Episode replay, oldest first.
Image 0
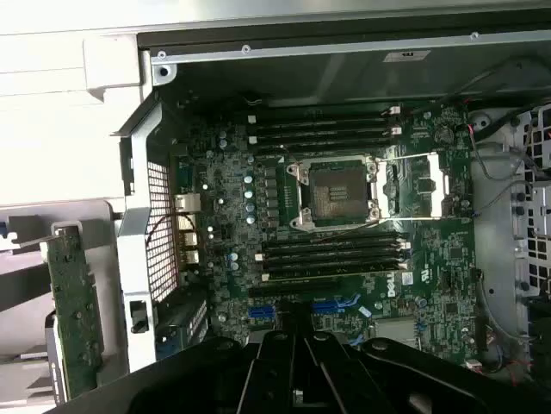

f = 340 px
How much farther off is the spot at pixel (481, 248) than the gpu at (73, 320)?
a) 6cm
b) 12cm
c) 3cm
a

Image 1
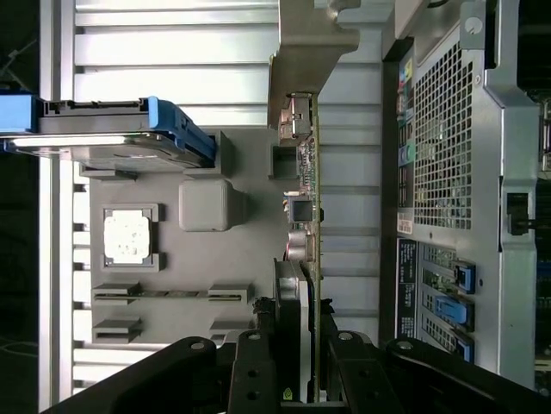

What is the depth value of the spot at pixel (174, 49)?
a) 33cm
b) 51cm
a

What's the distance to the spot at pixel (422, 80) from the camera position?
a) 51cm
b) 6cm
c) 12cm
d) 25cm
d

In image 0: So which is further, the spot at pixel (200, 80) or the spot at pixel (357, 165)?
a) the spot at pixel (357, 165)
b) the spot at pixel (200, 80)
a

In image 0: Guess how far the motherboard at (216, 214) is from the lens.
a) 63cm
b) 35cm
b

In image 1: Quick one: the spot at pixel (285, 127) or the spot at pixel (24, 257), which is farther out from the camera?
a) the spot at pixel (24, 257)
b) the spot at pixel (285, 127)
a

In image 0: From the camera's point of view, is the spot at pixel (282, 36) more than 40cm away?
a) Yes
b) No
b

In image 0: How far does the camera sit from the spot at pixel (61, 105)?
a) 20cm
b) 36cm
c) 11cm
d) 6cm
b

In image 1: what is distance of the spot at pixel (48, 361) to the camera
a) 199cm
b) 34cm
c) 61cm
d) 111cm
b

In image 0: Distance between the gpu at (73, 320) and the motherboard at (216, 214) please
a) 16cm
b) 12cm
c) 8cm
a

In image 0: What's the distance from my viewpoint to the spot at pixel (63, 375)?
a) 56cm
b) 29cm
b

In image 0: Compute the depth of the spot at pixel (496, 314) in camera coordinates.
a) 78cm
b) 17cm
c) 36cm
c

